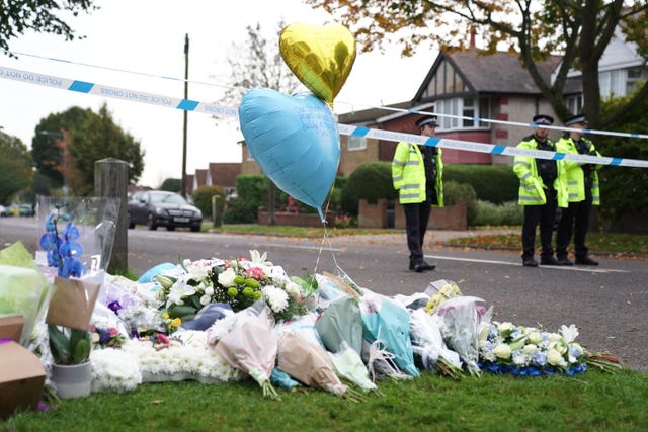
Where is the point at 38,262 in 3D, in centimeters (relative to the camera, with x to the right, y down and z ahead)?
(-148, 24, 383)

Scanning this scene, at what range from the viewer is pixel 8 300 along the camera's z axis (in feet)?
11.0

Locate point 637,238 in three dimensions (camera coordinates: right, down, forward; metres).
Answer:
(6.25, 0.44, 14.68)

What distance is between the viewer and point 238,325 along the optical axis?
394 cm

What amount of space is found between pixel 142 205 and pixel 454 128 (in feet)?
58.2

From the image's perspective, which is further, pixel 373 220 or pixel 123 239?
pixel 373 220

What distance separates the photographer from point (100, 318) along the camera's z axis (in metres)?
4.19

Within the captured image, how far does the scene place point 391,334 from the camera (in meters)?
4.21

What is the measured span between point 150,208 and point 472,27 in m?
14.8

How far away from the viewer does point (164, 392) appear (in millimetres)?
3623

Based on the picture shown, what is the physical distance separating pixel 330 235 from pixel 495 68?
71.2 ft

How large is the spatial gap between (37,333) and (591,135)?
1419 cm

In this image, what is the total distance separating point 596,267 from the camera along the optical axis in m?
10.3

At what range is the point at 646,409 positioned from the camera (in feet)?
11.4

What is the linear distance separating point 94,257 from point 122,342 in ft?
1.71

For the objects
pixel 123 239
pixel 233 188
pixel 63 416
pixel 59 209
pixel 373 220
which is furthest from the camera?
pixel 233 188

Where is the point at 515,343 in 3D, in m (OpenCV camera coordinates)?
(1.13, 0.75, 4.32)

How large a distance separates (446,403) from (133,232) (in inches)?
823

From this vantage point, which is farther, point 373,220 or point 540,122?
point 373,220

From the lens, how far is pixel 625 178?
1572 centimetres

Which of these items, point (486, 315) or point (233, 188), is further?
point (233, 188)

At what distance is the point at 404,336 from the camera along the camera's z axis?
4.26 metres

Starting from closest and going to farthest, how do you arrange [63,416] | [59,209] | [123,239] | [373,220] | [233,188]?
[63,416] < [59,209] < [123,239] < [373,220] < [233,188]
